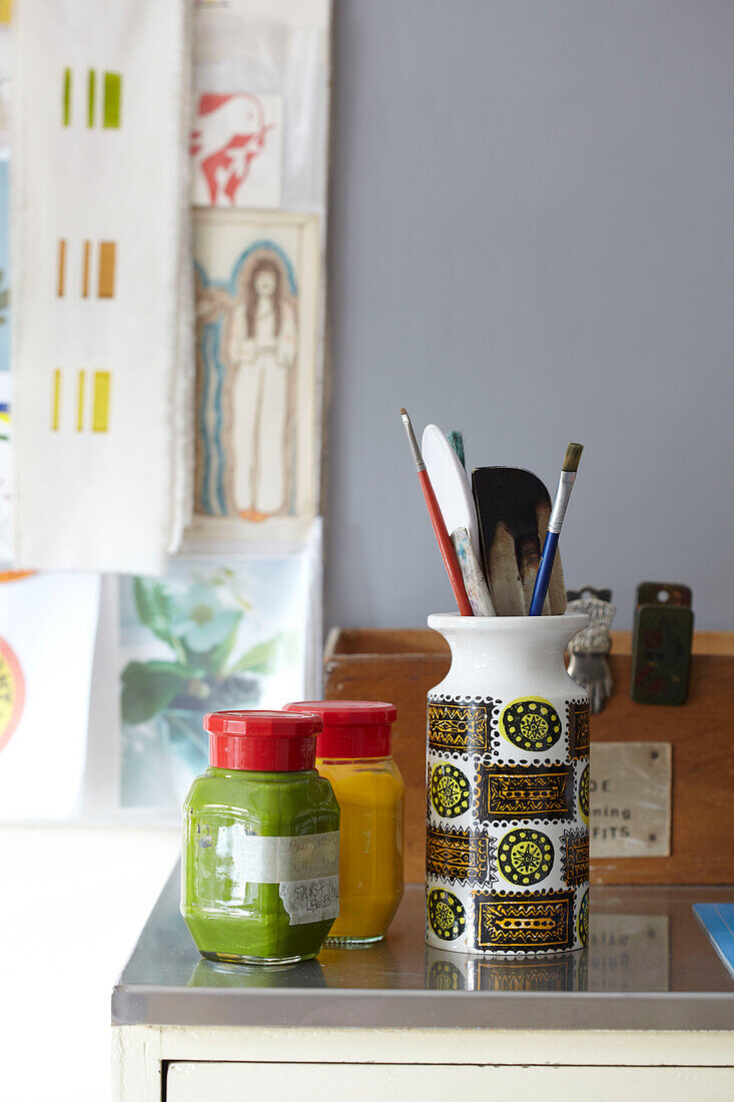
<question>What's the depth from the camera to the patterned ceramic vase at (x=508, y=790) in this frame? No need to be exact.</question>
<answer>Roughly 96 cm</answer>
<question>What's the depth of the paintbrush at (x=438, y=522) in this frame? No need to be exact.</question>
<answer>Roughly 99 cm</answer>
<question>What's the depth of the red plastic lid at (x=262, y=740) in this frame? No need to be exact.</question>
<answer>Roughly 93 cm</answer>
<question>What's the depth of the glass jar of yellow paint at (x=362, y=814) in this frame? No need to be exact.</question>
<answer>Roughly 99 cm</answer>
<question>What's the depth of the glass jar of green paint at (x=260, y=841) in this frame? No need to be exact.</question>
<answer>Roughly 91 cm</answer>
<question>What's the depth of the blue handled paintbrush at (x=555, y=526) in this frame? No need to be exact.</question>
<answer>Roughly 97 cm</answer>
